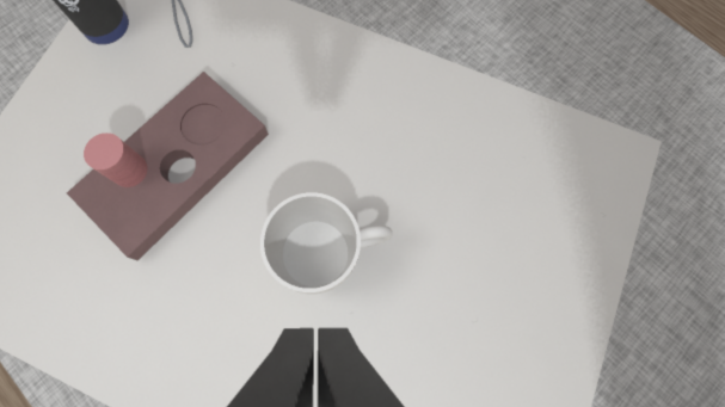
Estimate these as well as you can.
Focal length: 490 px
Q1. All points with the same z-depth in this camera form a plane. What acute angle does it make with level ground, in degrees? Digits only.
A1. 14

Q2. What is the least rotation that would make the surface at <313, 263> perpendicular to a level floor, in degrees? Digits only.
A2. 90

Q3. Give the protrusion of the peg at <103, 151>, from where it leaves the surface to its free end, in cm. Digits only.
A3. 5.1

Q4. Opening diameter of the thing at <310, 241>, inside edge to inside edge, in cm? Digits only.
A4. 7.3

